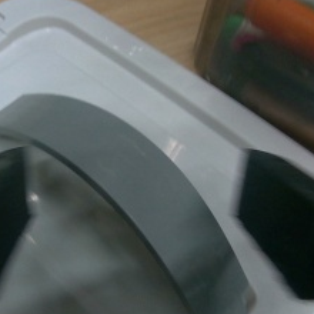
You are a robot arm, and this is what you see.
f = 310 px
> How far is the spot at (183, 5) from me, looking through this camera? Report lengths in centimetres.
20.0 cm or so.
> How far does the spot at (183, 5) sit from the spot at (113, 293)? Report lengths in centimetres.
My estimate is 17.3 cm.
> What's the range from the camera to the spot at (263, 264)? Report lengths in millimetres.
Maybe 127 mm.
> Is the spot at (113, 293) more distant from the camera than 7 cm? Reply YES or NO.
YES
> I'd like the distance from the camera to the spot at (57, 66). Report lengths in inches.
Looks like 6.1 in.
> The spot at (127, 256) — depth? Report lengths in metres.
Estimated at 0.118 m.
